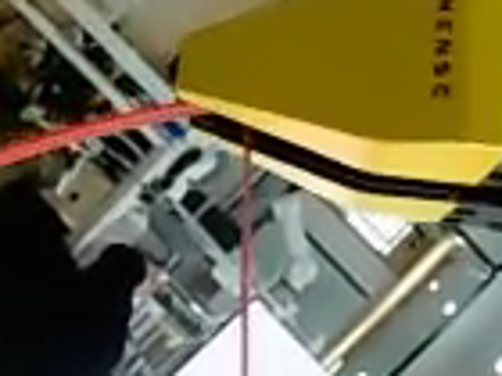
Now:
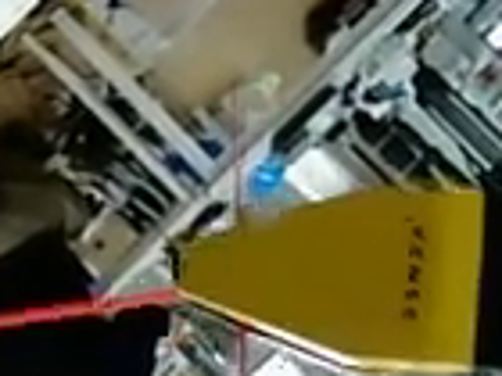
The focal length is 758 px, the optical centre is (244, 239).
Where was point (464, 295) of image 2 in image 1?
[500, 69]
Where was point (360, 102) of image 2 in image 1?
hidden
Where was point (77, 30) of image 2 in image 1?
out of view
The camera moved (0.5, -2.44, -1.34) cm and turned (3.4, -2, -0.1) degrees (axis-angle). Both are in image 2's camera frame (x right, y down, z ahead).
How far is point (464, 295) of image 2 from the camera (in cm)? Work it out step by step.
In image 1: (500, 69)
Lens distortion: too large to triangulate
Estimated depth ≈ 10.2 cm
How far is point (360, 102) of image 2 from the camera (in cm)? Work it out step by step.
In image 1: hidden, so can't triangulate
Estimated depth ≈ 212.5 cm
